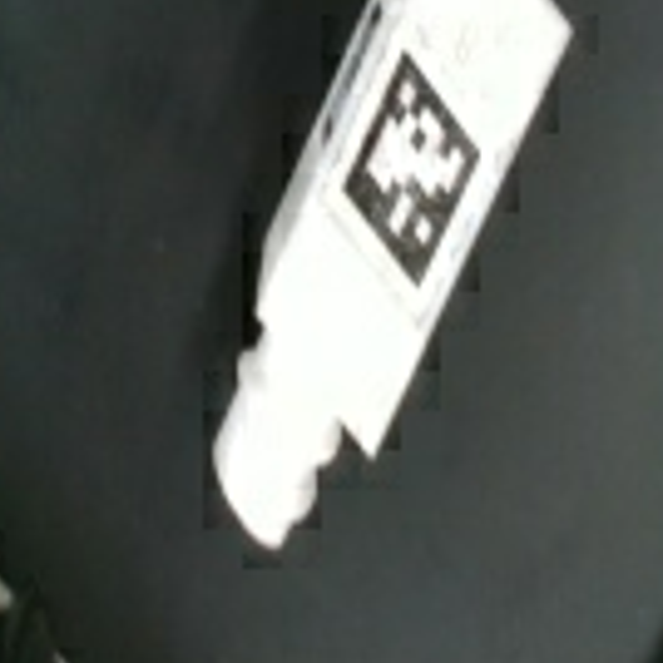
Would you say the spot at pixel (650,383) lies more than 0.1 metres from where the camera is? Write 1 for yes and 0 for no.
1
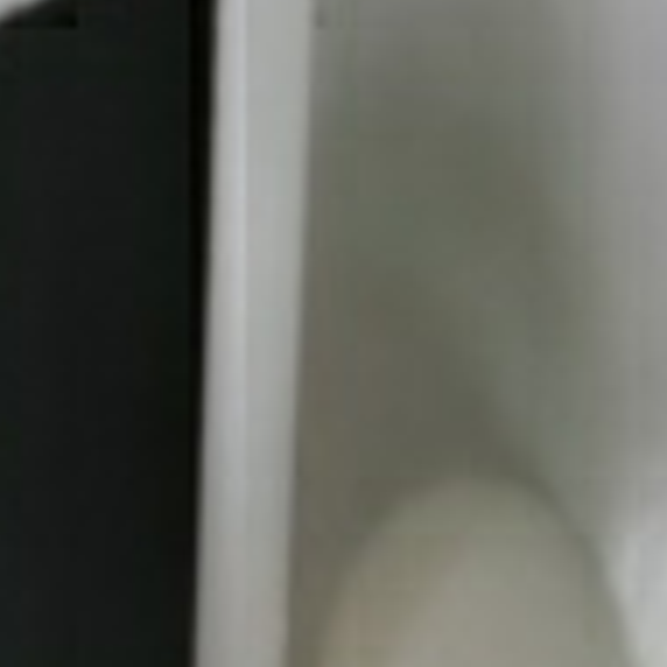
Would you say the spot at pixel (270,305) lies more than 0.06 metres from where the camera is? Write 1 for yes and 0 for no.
1
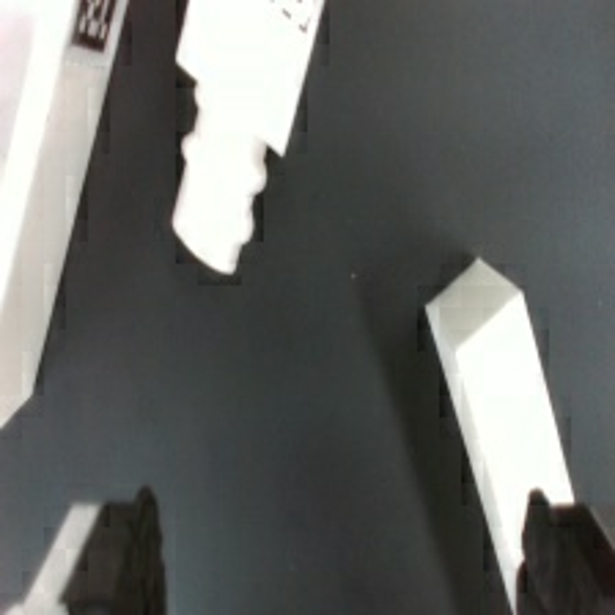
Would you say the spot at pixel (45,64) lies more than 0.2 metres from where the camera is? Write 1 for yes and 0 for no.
0
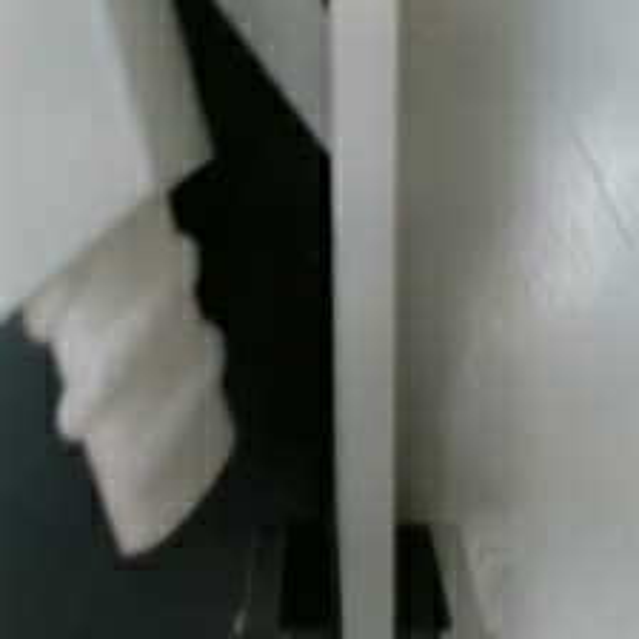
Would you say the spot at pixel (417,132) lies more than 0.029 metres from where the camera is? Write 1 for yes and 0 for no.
1
